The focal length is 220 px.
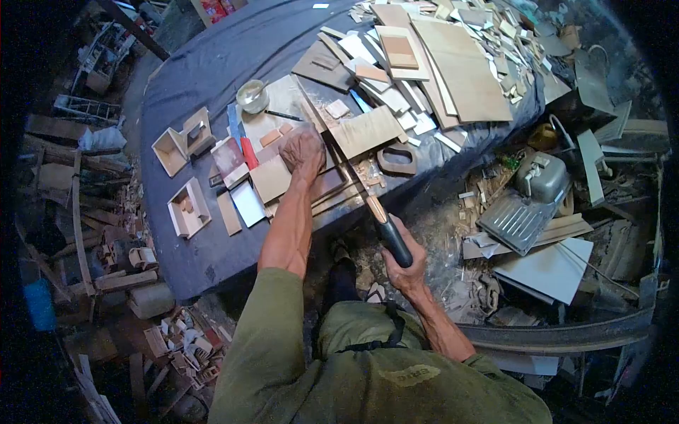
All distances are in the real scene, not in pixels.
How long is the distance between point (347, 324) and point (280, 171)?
0.401 metres

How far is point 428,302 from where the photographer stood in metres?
0.344

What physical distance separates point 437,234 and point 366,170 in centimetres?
94.0

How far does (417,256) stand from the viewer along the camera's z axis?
13.66 inches

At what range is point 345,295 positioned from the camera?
101.9 centimetres

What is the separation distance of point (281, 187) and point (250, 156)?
13.6 cm

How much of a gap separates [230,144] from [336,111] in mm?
304

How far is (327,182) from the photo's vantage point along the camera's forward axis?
0.493 m

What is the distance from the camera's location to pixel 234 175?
480mm

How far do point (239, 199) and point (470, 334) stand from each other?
140.4cm

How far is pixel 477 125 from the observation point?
0.546 meters

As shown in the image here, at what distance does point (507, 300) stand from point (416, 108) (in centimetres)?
139.3

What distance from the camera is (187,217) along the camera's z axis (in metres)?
0.534

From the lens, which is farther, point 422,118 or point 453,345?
point 422,118

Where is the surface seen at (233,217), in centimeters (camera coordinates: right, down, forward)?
(-29.9, 1.9, 51.8)

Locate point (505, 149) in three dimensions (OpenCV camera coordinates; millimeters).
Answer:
(1204, -463, 1281)

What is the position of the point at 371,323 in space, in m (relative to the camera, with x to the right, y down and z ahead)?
(0.058, 0.268, 0.462)

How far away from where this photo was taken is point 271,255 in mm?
289

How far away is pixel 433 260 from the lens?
49.98 inches
